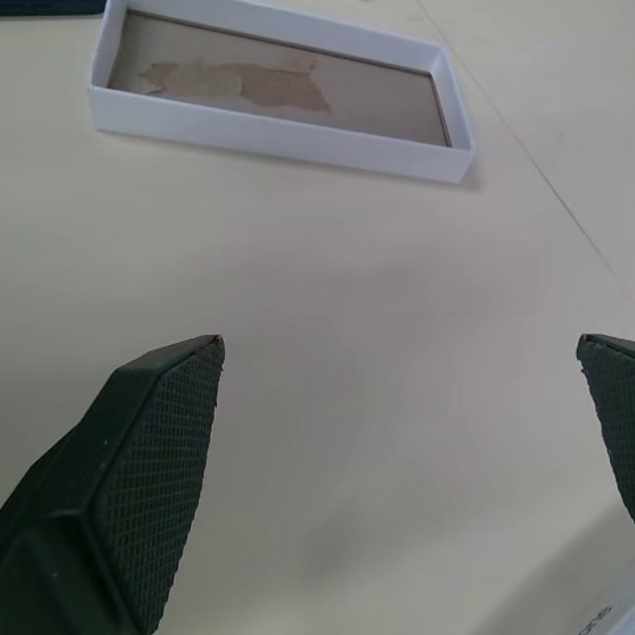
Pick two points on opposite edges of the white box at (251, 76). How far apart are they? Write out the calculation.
Real size ≈ 17.7 cm
Edge pixels: (95, 54), (464, 108)
Size in the image = √((464 − 95)² + (108 − 54)²) = 373 px
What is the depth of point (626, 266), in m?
0.269
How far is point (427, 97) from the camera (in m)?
0.295
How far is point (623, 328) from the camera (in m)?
0.244
